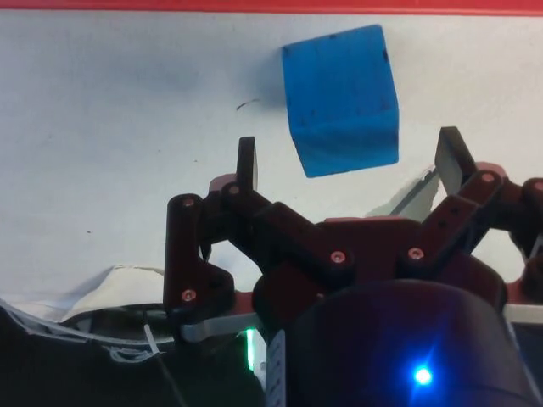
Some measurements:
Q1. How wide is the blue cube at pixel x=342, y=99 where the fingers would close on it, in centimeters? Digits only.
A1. 4.9

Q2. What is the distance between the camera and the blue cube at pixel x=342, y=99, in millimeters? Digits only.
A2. 236

